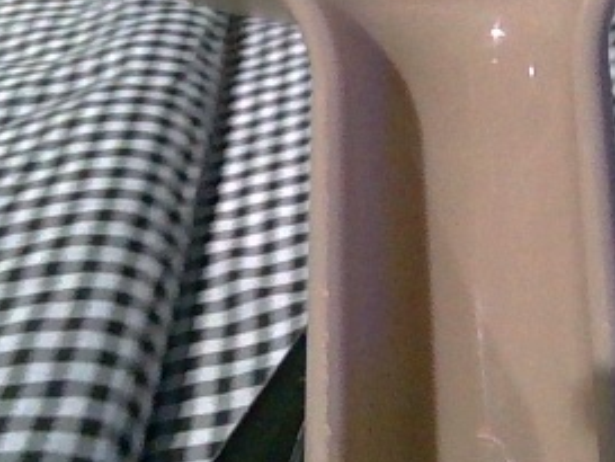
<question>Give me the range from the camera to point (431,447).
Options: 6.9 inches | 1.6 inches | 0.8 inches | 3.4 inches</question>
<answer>3.4 inches</answer>
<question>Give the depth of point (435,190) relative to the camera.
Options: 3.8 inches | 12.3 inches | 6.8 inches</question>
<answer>3.8 inches</answer>
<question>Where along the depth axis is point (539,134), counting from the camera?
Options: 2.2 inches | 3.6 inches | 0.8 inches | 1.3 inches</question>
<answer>3.6 inches</answer>
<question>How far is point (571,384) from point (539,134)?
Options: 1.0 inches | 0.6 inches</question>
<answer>1.0 inches</answer>
